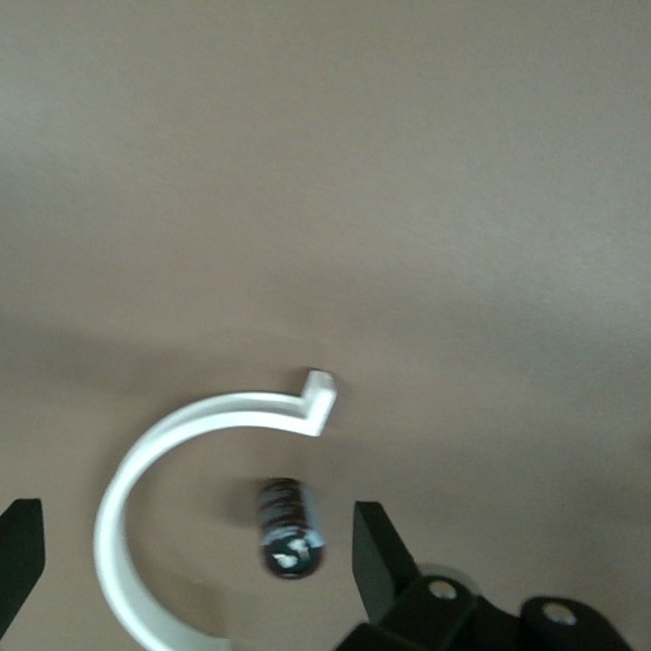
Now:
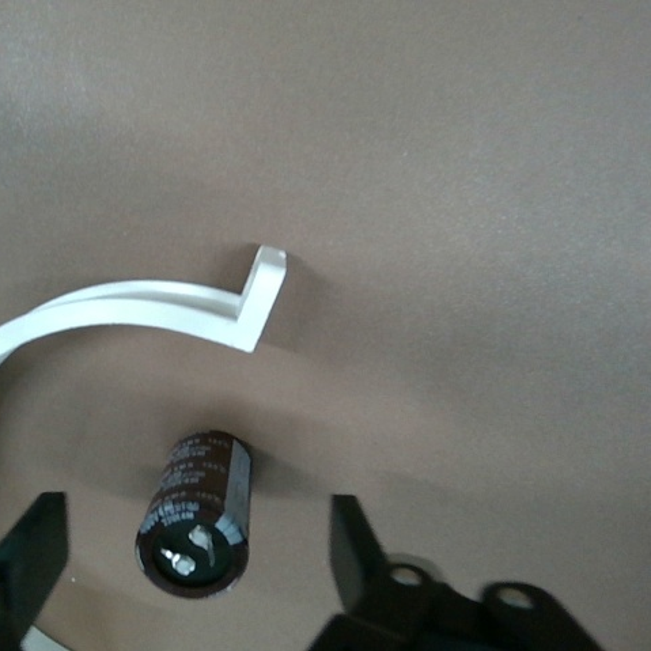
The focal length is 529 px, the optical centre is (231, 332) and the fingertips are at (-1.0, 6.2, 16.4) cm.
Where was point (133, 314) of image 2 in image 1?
[240, 420]
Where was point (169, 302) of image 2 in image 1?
[261, 410]
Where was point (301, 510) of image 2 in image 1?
[343, 521]
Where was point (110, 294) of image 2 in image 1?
[221, 406]
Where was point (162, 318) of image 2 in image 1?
[258, 421]
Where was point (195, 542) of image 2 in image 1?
[293, 547]
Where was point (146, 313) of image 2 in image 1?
[247, 419]
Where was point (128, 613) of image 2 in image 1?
[232, 599]
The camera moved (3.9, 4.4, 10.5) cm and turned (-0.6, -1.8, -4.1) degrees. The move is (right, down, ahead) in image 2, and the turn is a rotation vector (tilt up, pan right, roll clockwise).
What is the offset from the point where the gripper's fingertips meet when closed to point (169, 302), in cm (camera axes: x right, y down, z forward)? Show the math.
In image 1: (261, 410)
Lens distortion: small
Without the rotation = (261, 410) rotated by (0.6, 1.8, 4.1) degrees = (272, 407)
Shift in y = 407 - 302 = 105 px
Pixels from centre = 407 - 332 = 75 px
Depth = (focal length * move down - pixels from centre * move ahead) / shift = (529 * 4.4 - 75 * 10.5) / 105 = (2327.6 - 787.5) / 105 = 1540.1 / 105 = 14.7 cm
Right of the camera = (x - centre x) * depth / focal length = (169 - 231) * 14.7 / 529 = -1.7 cm
Down from the camera = (y - centre y) * depth / focal length = (302 - 332) * 14.7 / 529 = -0.8 cm
Offset = (right, down, depth) - fingertips = (-1.7, -0.8, 14.7) - (-1.0, 6.2, 16.4) = (-0.7, -7.0, -1.7) cm
Would the fingertips close on that exact spot? no
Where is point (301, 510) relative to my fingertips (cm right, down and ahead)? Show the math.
In image 1: (343, 521)
Lens distortion: small
Without the rotation = (343, 521) rotated by (0.6, 1.8, 4.1) degrees = (346, 524)
Shift in x = 346 - 301 = 45 px
Pixels from centre = 346 - 231 = 115 px
Depth = (focal length * move right - pixels from centre * move ahead) / shift = (529 * 3.9 - 115 * 10.5) / 45 = (2063.1 - 1207.5) / 45 = 855.6 / 45 = 19.0 cm
Right of the camera = (x - centre x) * depth / focal length = (301 - 231) * 19.0 / 529 = 2.5 cm
Down from the camera = (y - centre y) * depth / focal length = (510 - 332) * 19.0 / 529 = 6.4 cm
Offset = (right, down, depth) - fingertips = (2.5, 6.4, 19.0) - (-1.0, 6.2, 16.4) = (3.5, 0.2, 2.6) cm
Would the fingertips close on that exact spot? no
